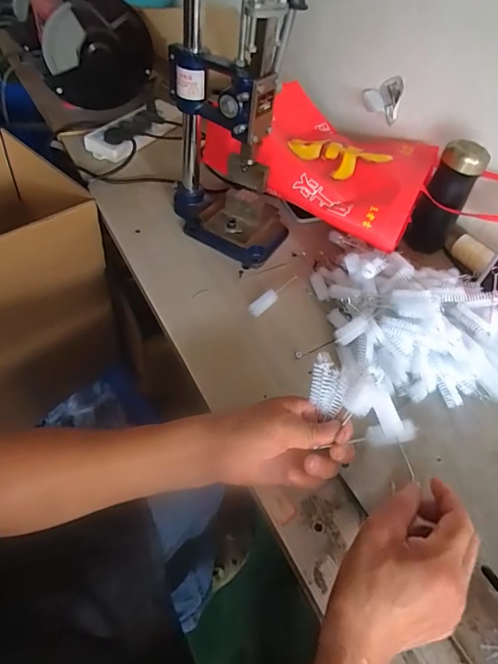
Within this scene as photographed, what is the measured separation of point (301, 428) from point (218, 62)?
1.514ft

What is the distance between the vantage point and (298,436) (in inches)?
16.46

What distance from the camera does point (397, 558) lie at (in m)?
0.333

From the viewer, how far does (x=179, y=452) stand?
0.439 meters

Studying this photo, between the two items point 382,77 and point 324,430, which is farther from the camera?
point 382,77

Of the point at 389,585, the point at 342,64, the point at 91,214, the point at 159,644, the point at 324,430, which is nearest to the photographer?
the point at 389,585

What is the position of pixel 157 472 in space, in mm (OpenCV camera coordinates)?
(-83, 125, 441)

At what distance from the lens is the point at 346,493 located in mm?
470

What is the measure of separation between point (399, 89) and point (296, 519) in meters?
0.837

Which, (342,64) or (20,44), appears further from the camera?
(20,44)

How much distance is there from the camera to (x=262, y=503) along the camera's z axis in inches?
17.80

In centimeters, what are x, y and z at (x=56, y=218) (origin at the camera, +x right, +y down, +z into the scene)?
(-28.7, -17.8, 62.9)

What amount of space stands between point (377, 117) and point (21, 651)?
1.059 metres

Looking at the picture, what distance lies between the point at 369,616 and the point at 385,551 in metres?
0.039

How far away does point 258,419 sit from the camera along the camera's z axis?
42.8cm

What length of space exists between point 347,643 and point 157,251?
1.764 feet

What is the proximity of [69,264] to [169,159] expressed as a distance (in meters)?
0.306

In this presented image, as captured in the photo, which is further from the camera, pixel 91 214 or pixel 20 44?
pixel 20 44

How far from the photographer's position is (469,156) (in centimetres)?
57.8

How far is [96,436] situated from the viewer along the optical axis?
435mm

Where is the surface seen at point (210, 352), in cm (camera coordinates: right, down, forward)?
(-4.7, 1.8, 56.6)

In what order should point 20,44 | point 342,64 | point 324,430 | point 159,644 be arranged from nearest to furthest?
point 324,430 < point 159,644 < point 342,64 < point 20,44

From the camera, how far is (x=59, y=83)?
0.838 metres
